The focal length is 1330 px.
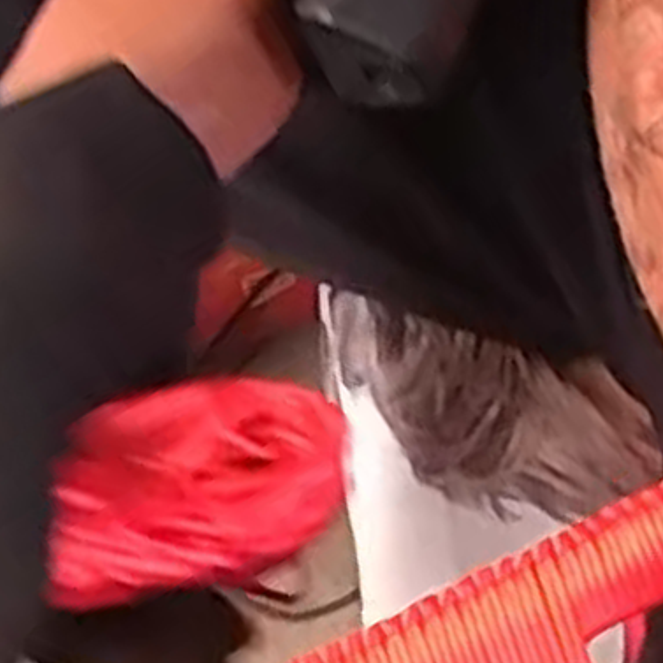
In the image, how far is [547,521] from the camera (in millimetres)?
429

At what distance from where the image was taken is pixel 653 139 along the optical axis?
30.9 centimetres

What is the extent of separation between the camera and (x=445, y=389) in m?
0.46

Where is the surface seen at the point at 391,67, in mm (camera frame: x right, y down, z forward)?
(13, -58, 304)

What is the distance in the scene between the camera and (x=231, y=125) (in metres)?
0.33

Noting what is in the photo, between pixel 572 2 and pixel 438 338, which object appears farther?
pixel 438 338

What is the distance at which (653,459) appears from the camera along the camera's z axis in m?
0.44

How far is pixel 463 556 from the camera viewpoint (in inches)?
17.06

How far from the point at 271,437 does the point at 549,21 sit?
16.9 centimetres

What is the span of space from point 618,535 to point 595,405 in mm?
181

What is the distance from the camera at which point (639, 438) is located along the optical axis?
0.45 meters

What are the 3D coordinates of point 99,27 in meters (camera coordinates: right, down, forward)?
(-0.053, -0.069, 0.312)

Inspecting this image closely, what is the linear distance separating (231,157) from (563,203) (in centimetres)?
12.1

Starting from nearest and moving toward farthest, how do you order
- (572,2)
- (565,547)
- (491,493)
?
(565,547), (572,2), (491,493)

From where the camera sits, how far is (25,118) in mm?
285

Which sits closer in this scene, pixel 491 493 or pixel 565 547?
pixel 565 547

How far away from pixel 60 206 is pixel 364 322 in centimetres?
21.8

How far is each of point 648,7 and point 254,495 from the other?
14.7cm

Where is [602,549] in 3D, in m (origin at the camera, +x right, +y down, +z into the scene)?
(0.056, 0.045, 0.273)

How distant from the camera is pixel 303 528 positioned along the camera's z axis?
0.29 meters

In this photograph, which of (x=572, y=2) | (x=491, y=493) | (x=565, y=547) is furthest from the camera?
(x=491, y=493)

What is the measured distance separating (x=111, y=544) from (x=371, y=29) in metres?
0.13

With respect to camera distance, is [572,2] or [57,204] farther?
[572,2]
